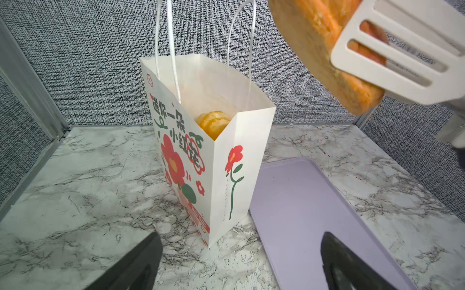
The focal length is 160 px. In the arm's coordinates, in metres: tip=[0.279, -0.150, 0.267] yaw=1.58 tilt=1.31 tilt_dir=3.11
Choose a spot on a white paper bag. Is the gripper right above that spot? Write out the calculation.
White paper bag: at (241, 180)
Where the gripper would land: below the picture
Offset right in the picture ≈ 0.026 m
Offset up in the picture ≈ 0.134 m
Picture right, in the arm's axes = (cos(yaw), sin(yaw)) = (cos(1.58), sin(1.58)) = (-0.009, 1.000)
Picture up, in the arm's axes = (-sin(yaw), cos(yaw)) = (-1.000, -0.009)
Move = offset right × picture right + offset up × picture up = 0.026 × (-0.009, 1.000) + 0.134 × (-1.000, -0.009) = (-0.134, 0.025) m
Goal = tip + move = (0.279, -0.150) + (-0.134, 0.025) = (0.145, -0.125) m
Distance to move = √((-0.134)² + 0.025²) = 0.136 m
Lined up (within 0.02 m)? 0.136 ≥ 0.02, so no
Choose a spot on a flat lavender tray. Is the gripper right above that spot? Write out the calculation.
Flat lavender tray: at (314, 213)
Where the gripper would land: below the picture
Offset right in the picture ≈ 0.238 m
Offset up in the picture ≈ 0.166 m
Picture right, in the arm's axes = (cos(yaw), sin(yaw)) = (cos(1.58), sin(1.58)) = (-0.009, 1.000)
Picture up, in the arm's axes = (-sin(yaw), cos(yaw)) = (-1.000, -0.009)
Move = offset right × picture right + offset up × picture up = 0.238 × (-0.009, 1.000) + 0.166 × (-1.000, -0.009) = (-0.168, 0.237) m
Goal = tip + move = (0.279, -0.150) + (-0.168, 0.237) = (0.111, 0.087) m
Distance to move = √((-0.168)² + 0.237²) = 0.291 m
Lined up (within 0.02 m)? 0.291 ≥ 0.02, so no
